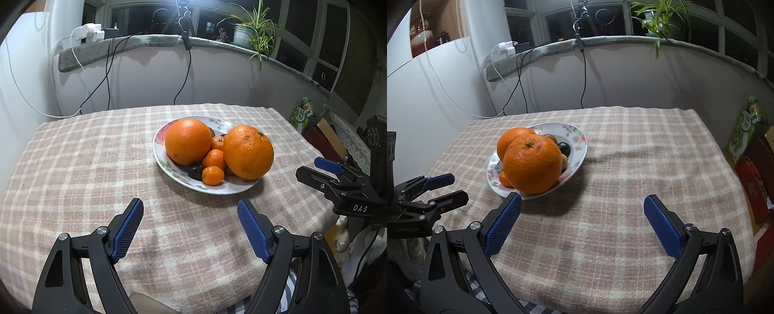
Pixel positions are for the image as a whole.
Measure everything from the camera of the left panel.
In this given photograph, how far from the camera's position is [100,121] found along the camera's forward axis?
0.955 feet

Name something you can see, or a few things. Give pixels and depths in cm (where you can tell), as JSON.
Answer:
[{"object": "flowered plate", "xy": [212, 190], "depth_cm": 17.0}, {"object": "potted plant", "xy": [251, 36]}, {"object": "dark fruit", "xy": [195, 171], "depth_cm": 19.5}, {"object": "tablecloth", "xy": [84, 157], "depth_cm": 21.7}]

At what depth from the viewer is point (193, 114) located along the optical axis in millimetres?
356

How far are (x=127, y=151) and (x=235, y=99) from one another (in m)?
0.527

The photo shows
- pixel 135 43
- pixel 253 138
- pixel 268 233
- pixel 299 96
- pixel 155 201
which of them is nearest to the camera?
pixel 268 233

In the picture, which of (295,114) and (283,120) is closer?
(283,120)

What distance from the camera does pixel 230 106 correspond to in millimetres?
430

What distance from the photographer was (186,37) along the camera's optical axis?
0.346 metres

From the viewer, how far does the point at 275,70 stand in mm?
501

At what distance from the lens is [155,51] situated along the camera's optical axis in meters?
0.376

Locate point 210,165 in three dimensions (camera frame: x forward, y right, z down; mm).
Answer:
(199, 27, 7)

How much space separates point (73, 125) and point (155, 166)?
0.836 ft

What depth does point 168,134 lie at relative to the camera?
8.06 inches

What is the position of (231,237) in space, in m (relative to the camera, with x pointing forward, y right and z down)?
(0.161, 0.050, 0.094)

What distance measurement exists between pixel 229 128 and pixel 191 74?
12.50 inches

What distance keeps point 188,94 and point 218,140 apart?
0.371m

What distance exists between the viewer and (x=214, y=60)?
1.447 ft

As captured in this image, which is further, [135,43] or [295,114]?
[295,114]
